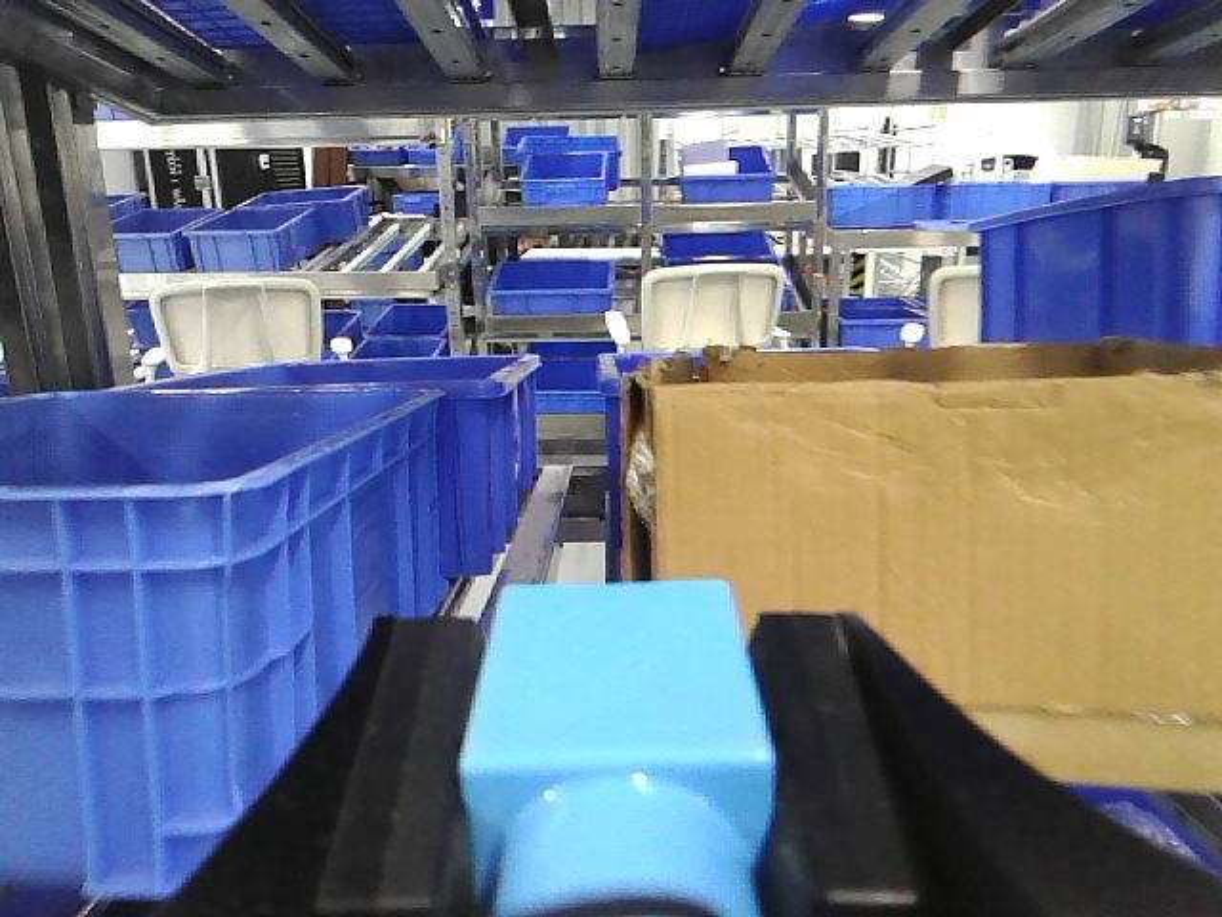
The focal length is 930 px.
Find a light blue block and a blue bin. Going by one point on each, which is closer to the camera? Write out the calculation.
Light blue block: at (617, 765), depth: about 8.0 cm
Blue bin: at (201, 568), depth: about 31.0 cm
Depths: 8.0 < 31.0
Answer: light blue block
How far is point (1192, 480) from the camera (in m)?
0.377
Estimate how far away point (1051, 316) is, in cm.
90.9
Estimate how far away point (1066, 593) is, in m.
0.395
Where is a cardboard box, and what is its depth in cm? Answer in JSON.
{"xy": [1012, 505], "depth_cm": 39.4}
